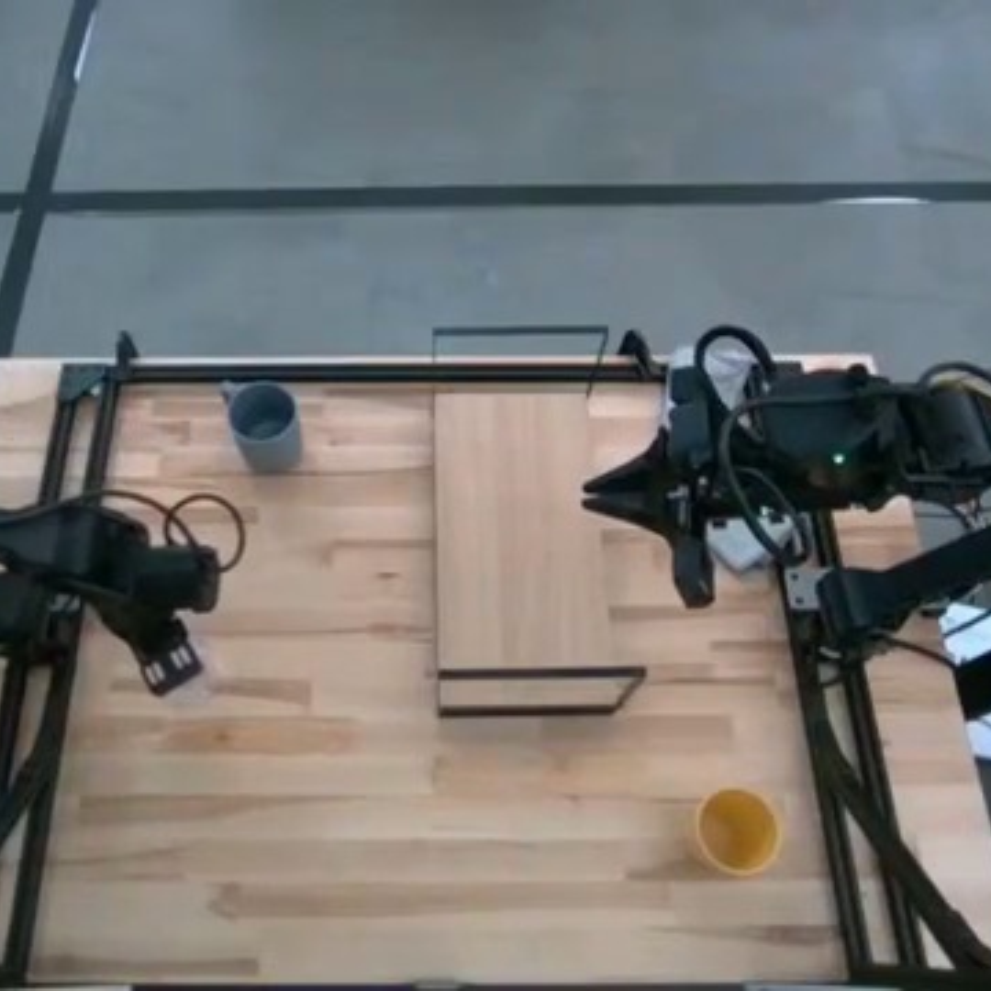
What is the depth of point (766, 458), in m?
0.614
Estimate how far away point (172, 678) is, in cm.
86.7
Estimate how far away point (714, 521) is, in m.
0.658
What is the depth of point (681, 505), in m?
0.647
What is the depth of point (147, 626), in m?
0.886
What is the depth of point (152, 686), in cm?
86.4
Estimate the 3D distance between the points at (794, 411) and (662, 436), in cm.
12.8
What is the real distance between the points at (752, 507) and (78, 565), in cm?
53.7
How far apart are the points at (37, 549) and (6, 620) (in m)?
0.198
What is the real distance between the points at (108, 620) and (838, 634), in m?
0.734
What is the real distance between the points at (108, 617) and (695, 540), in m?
0.554
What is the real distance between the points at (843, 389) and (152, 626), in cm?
66.8
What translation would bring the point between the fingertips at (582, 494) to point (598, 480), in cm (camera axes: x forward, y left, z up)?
-0.9, -1.1, 1.1
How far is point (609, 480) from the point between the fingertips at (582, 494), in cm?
2.5
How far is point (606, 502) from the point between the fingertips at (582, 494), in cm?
2.9
